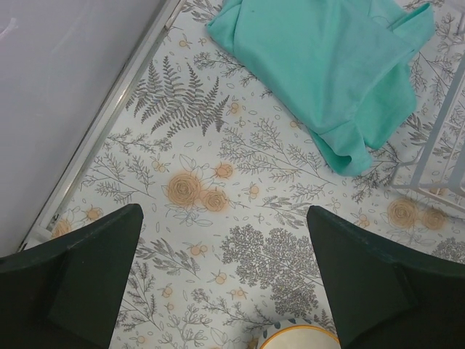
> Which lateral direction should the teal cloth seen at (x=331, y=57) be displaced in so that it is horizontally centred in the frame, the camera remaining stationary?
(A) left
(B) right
(A) left
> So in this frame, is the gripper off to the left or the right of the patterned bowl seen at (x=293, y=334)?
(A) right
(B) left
(B) left
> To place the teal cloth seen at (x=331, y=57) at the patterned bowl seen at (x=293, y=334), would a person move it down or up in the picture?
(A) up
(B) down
(B) down
